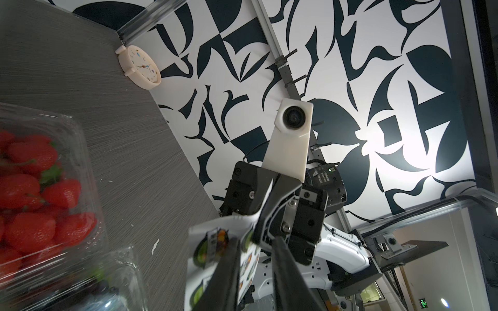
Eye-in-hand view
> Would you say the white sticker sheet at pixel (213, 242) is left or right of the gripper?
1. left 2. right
1. left
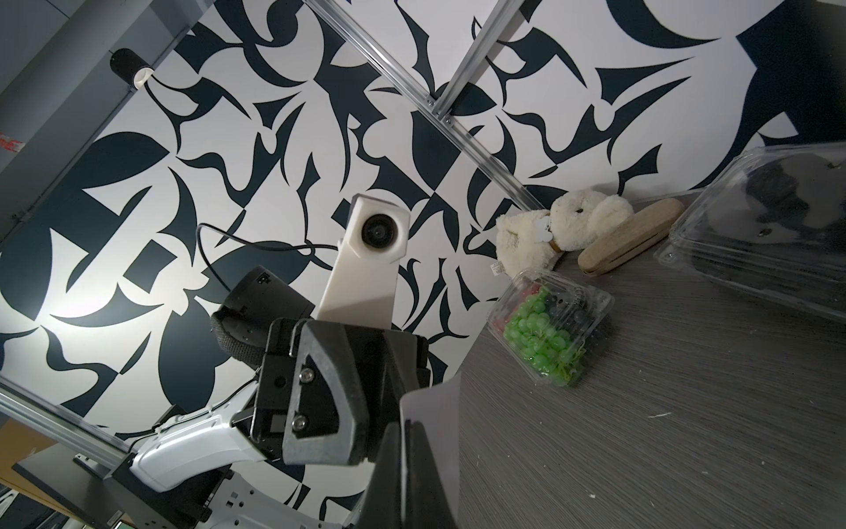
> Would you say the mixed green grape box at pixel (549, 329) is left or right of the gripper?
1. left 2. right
2. right
